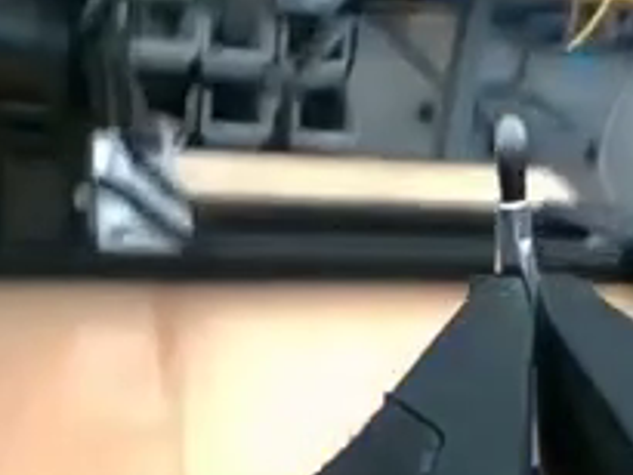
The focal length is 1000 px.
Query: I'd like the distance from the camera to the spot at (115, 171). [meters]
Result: about 0.536 meters
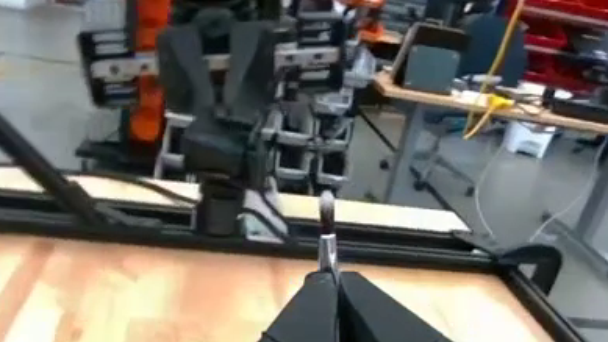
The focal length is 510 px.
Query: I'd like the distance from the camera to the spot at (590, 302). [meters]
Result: about 2.327 meters
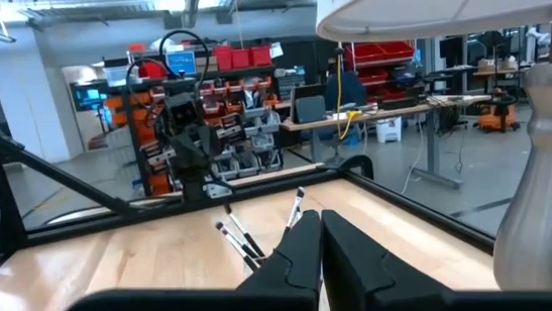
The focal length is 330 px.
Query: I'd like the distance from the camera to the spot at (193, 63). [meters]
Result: about 2.119 meters
